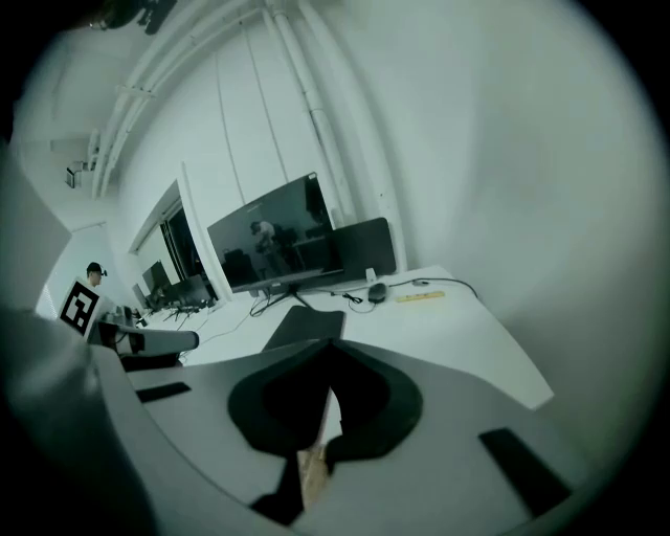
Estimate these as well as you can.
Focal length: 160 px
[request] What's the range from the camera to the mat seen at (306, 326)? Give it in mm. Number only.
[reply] 482
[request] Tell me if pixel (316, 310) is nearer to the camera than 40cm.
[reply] nope
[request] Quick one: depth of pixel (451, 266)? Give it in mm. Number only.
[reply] 656
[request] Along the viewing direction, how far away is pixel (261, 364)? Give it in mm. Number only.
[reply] 66
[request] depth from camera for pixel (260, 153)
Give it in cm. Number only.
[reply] 71.1
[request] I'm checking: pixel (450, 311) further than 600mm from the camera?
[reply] nope
